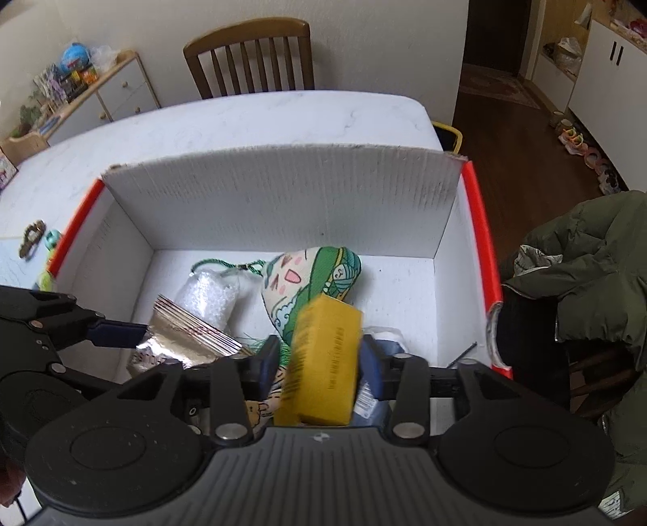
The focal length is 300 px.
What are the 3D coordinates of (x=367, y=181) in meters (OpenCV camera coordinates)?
(0.030, -0.056, 0.187)

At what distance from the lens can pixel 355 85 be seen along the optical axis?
1021 mm

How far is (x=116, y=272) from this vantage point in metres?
0.23

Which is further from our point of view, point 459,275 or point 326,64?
point 326,64

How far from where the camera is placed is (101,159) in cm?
41.9

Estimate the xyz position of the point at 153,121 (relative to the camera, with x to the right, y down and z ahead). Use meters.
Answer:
(-0.310, -0.275, 0.452)

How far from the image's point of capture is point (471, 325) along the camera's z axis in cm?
13.8

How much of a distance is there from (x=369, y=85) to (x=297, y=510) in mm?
1252

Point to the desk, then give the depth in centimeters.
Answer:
(243, 126), 38.7 centimeters

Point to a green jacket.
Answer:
(586, 283)

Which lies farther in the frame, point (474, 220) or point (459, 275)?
point (459, 275)

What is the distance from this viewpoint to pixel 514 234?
114.0cm

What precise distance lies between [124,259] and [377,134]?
31.6cm

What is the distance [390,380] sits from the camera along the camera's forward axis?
0.309 feet

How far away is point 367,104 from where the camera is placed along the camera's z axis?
387 mm

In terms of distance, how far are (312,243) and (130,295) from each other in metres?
0.18

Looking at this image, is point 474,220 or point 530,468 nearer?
point 530,468

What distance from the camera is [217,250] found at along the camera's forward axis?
27.2cm

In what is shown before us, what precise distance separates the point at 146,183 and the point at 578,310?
630 mm
